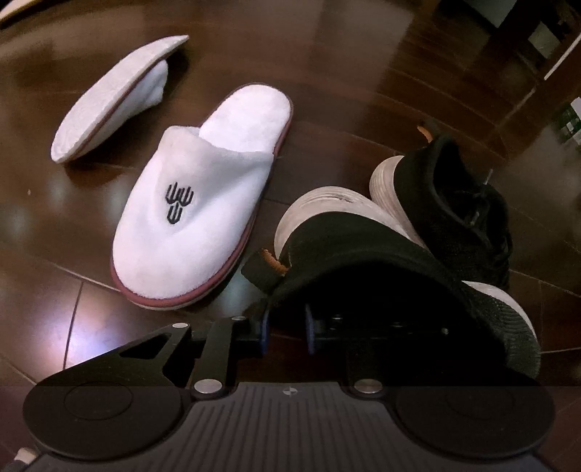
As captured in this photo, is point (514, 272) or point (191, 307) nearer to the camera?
point (191, 307)

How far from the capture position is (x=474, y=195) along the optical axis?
18.8cm

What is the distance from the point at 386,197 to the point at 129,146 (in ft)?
0.90

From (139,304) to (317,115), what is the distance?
0.929 ft

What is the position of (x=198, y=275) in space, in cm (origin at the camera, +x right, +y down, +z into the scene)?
(-6.5, 2.1, 18.6)

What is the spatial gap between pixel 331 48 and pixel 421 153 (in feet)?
1.03

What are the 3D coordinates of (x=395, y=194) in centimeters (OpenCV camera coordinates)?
(10.0, -4.8, 24.2)

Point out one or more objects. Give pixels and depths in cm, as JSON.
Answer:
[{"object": "upright white slipper", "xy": [196, 214], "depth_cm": 19.8}, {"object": "dark wooden floor", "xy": [363, 73], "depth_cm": 37.5}]

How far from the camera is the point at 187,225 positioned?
0.19 meters

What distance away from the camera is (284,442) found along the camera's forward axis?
4.3 cm

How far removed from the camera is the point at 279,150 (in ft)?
0.91

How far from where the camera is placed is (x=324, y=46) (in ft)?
1.27

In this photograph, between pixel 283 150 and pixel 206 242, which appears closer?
pixel 206 242

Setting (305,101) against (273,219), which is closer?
(273,219)

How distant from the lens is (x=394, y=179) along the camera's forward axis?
245 millimetres

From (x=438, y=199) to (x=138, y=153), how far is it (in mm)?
291

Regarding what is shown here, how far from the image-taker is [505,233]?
190 millimetres

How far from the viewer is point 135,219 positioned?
0.19 meters
